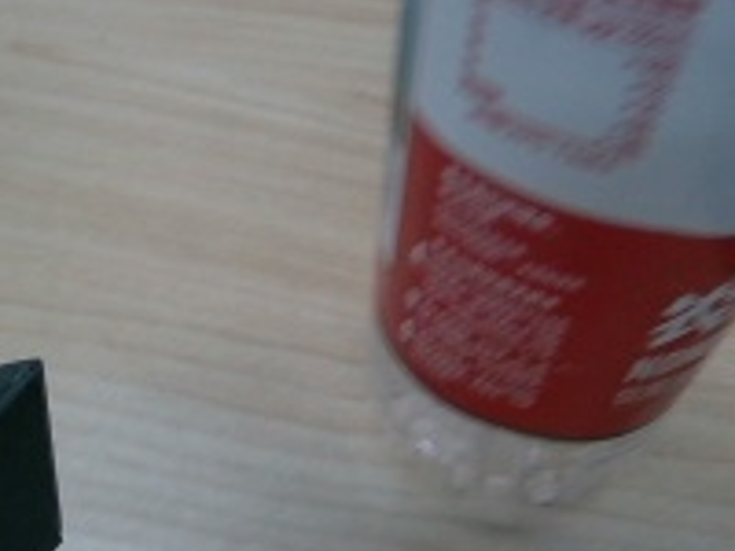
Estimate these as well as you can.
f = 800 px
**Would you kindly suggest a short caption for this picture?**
Blurry labelled container on light wood

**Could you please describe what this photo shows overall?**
The photo is a blurry close-up of a pale wood-grain surface. A clear container with a red and white label covered in unreadable print is on the right, running out of view at the top. A dark, angular shape, possibly part of the gripper, pokes in at the lower left edge.

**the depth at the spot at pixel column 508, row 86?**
9.4cm

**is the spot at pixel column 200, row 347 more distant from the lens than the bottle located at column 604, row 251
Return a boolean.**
true

